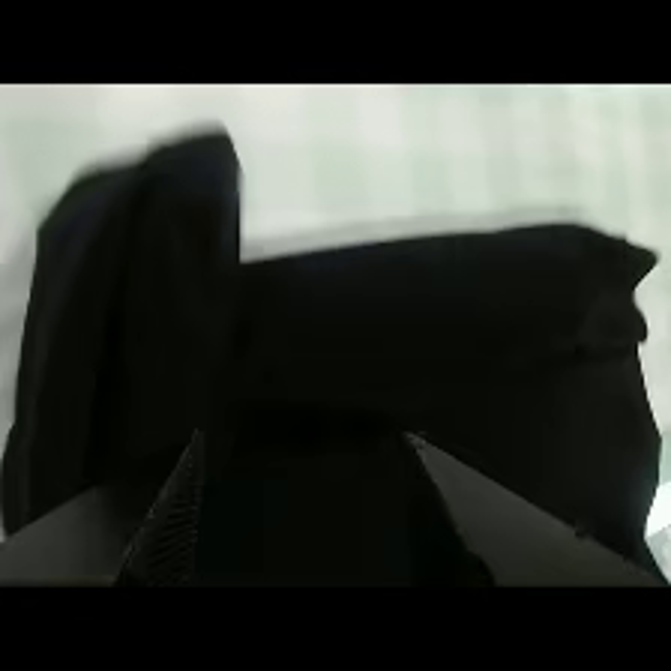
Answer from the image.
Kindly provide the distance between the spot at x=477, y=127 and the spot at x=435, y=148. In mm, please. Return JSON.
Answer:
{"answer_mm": 47}
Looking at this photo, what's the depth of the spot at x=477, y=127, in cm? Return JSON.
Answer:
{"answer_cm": 47.5}
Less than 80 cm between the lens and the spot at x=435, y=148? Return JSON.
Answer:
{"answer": true}
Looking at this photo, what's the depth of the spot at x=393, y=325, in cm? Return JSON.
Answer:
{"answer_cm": 41.0}
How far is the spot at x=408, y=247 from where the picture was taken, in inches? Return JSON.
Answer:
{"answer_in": 16.6}
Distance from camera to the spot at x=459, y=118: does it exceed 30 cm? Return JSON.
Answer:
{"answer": true}
